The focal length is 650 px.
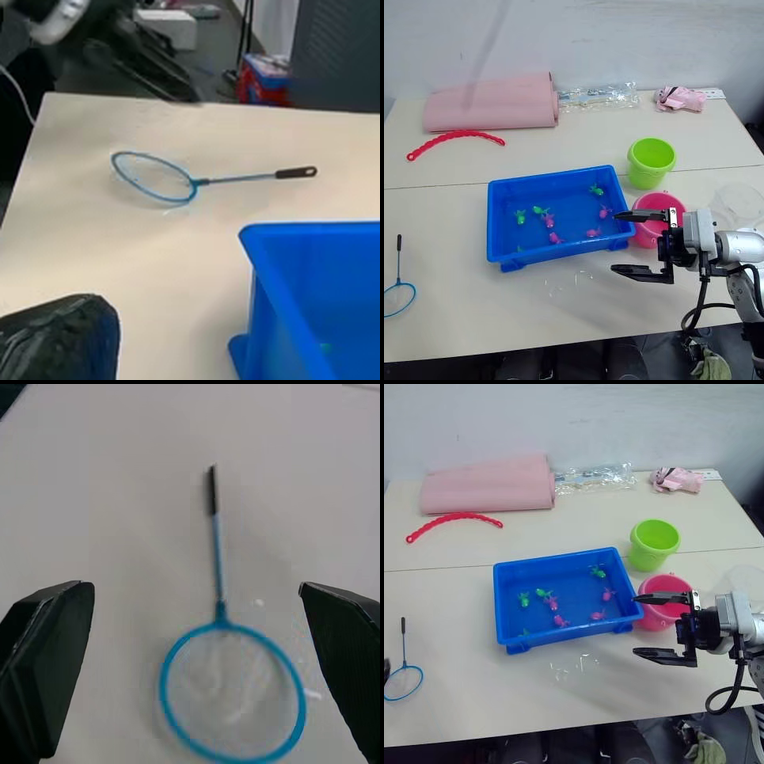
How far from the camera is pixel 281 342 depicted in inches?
10.84

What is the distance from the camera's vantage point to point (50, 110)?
0.684 metres

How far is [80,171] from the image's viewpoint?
1.828 ft

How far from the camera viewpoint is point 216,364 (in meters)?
0.353

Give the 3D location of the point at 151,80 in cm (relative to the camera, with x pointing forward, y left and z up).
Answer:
(48.4, 2.5, 7.7)

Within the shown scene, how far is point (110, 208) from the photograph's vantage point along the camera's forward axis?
1.657 feet

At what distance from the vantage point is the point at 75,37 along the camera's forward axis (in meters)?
0.454

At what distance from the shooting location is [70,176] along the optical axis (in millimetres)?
550

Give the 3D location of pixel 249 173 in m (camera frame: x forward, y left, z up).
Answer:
(0.570, -0.053, 0.014)

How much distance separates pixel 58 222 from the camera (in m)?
0.484

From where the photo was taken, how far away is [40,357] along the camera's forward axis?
2.92 inches

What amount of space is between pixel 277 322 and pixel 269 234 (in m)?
0.049

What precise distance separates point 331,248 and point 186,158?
286 millimetres

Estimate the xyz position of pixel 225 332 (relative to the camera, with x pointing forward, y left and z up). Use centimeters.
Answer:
(37.7, -2.1, -8.3)
